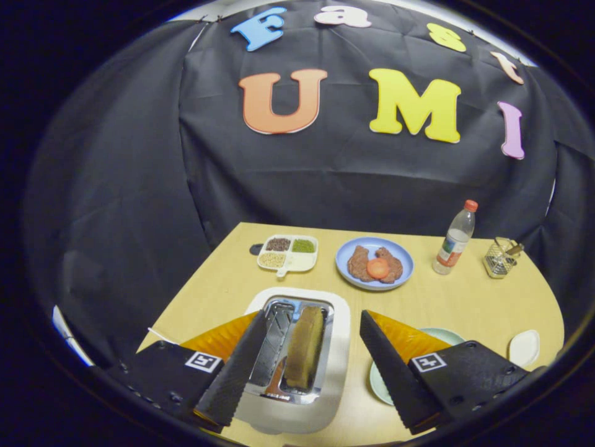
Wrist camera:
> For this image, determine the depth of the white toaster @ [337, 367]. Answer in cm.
13.7 cm
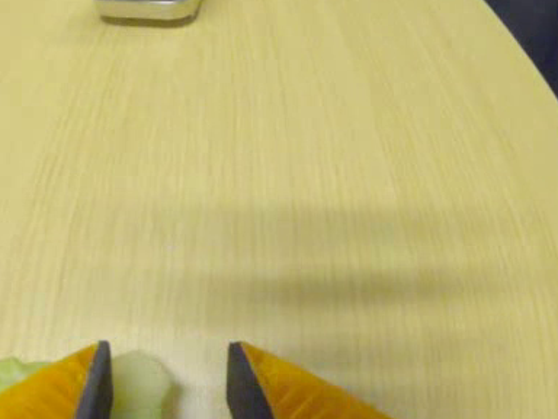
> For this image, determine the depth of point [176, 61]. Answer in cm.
26.5 cm
